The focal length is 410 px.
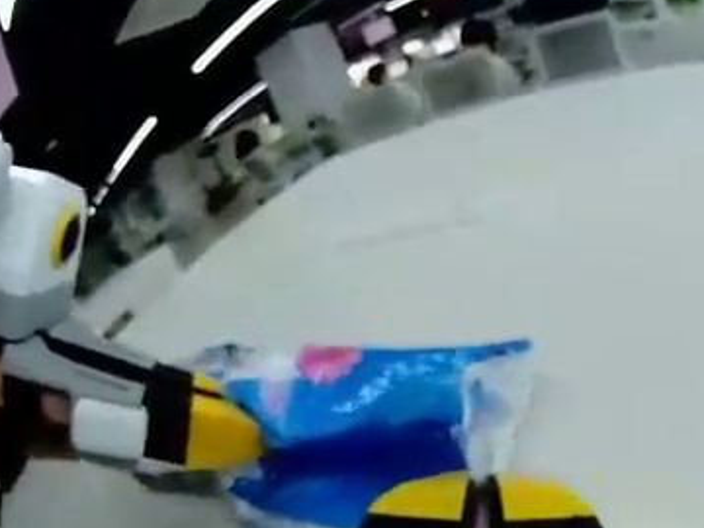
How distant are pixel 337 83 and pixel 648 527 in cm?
565.2

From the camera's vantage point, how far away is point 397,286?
0.290 m

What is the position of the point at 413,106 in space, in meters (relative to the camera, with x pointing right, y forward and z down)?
(0.398, 2.877, -1.157)

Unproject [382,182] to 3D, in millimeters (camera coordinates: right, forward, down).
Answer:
(41, 601, -118)

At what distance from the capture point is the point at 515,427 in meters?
0.134

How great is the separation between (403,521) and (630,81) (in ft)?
2.411

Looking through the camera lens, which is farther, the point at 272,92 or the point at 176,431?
the point at 272,92

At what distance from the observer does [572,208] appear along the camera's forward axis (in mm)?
260

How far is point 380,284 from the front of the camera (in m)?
0.306

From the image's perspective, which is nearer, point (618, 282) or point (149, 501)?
point (618, 282)

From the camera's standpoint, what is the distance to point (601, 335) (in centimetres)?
15.3

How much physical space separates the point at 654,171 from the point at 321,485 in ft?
1.003

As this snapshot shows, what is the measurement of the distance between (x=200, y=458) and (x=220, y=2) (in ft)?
15.580

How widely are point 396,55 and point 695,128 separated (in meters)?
3.342

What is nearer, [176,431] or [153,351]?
[176,431]

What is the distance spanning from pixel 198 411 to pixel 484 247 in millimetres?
211

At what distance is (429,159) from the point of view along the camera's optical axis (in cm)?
59.3

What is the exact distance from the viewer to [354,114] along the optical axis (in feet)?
10.445

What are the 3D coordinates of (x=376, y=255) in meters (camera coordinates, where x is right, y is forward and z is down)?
(0.021, 0.361, -0.008)

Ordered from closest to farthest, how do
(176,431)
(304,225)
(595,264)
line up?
(176,431), (595,264), (304,225)

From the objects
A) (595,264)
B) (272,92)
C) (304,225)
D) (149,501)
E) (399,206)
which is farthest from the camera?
(272,92)

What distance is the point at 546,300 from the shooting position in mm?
193

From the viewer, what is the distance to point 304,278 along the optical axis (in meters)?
0.408
